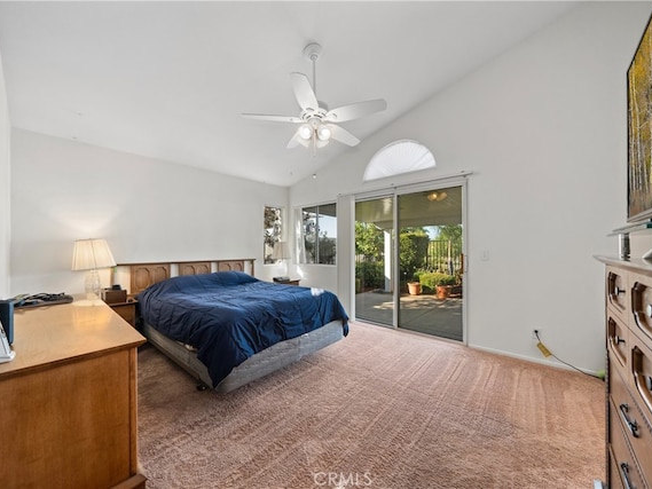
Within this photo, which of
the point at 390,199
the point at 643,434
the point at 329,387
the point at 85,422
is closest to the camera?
the point at 643,434

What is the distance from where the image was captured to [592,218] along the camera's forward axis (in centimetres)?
262

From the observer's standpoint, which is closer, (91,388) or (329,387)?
(91,388)

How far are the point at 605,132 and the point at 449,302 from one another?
233 cm

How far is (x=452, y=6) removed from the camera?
7.81ft

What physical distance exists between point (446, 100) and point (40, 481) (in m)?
4.51

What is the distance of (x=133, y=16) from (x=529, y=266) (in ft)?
13.7

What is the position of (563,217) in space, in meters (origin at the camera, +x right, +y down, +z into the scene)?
(2.38, -0.28, 2.76)

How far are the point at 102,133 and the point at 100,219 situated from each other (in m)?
1.04

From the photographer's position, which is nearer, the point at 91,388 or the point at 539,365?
the point at 91,388

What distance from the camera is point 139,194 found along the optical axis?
3.61m

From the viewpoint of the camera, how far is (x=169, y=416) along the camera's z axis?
1.92 m

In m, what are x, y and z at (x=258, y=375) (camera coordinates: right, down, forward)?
(-0.60, 1.15, 2.33)

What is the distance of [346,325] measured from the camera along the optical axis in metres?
3.27

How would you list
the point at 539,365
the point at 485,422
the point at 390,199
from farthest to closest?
the point at 390,199
the point at 539,365
the point at 485,422

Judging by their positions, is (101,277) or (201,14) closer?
(201,14)

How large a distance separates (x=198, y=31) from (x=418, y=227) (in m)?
3.25

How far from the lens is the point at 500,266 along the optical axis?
10.2ft

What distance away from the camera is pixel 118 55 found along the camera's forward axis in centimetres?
210

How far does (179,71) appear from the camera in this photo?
7.80 feet

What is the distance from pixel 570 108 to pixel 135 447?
425cm

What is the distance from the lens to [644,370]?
81cm

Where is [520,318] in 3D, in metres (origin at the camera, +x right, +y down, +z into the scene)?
(2.12, 0.82, 2.98)
